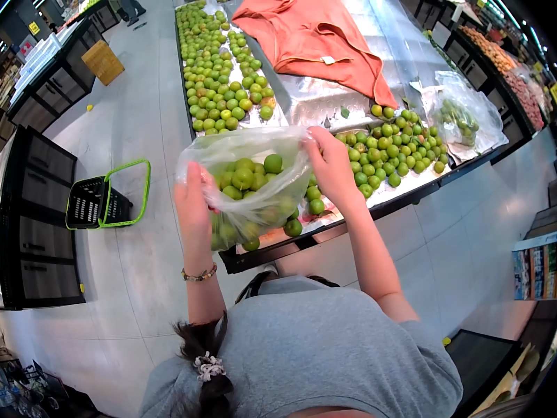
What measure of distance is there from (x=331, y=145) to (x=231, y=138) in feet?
0.485

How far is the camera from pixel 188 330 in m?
0.191

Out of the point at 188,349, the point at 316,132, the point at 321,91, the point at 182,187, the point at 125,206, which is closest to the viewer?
the point at 188,349

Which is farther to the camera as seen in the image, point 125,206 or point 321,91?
point 125,206

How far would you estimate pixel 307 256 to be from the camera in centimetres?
148.4

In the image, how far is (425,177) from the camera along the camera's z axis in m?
0.568

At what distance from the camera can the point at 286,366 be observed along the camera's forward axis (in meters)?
0.170

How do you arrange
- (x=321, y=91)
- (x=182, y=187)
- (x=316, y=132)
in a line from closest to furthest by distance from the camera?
1. (x=182, y=187)
2. (x=316, y=132)
3. (x=321, y=91)

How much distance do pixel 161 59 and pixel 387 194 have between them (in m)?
3.087

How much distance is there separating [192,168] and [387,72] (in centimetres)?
70.7

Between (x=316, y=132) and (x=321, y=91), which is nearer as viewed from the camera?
(x=316, y=132)

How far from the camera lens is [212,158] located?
31.7cm

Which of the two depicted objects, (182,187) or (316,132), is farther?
(316,132)

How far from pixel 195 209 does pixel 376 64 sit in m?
0.688

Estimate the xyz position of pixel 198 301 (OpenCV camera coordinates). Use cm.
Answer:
(-12.5, 14.6, 29.9)

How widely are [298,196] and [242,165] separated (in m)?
0.119

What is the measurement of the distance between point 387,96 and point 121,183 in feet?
7.181

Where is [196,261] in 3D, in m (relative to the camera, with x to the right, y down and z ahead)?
(-0.114, 0.074, 0.278)

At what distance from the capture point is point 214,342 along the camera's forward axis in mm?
197

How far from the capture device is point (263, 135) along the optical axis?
306mm

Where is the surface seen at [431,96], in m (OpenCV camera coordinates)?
(0.608, -0.433, 0.590)

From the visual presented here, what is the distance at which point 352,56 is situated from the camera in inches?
20.20

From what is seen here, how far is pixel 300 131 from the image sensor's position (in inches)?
11.49
